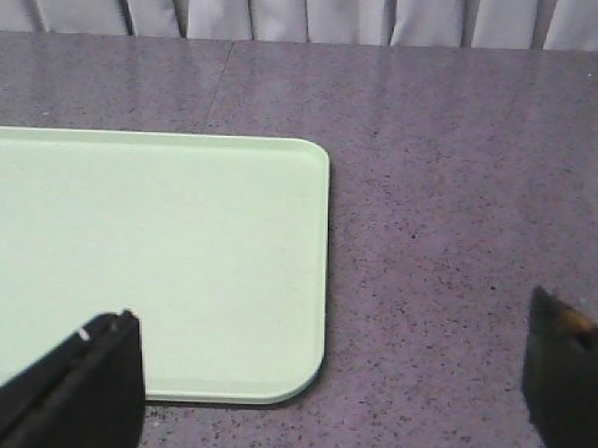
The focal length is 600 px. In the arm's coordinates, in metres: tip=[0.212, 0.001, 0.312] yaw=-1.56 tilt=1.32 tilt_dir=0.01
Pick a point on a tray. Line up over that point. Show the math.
Tray: at (61, 225)
Going straight down, the gripper lands: below the picture
Gap right in the picture ≈ -0.196 m
Gap up in the picture ≈ 0.273 m
Picture right, in the arm's axes = (cos(yaw), sin(yaw)) = (cos(-1.56), sin(-1.56)) = (0.011, -1.000)
Picture up, in the arm's axes = (-sin(yaw), cos(yaw)) = (1.000, 0.011)
Move = gap right × picture right + gap up × picture up = -0.196 × (0.011, -1.000) + 0.273 × (1.000, 0.011) = (0.271, 0.199) m
Goal = tip + move = (0.212, 0.001) + (0.271, 0.199) = (0.483, 0.200) m
Length of the move = √(0.271² + 0.199²) = 0.336 m
Lined up to begin with (within 0.02 m)? 0.336 ≥ 0.02, so no
